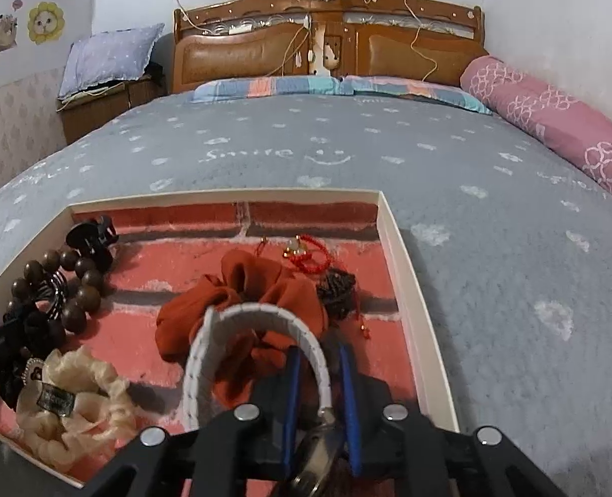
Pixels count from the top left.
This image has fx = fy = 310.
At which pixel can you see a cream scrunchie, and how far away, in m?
(x=80, y=406), 0.113 m
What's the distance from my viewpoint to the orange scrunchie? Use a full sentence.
From the viewpoint of this photo, the orange scrunchie is 0.160 m away.
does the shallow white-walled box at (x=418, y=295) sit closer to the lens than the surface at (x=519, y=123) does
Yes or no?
Yes
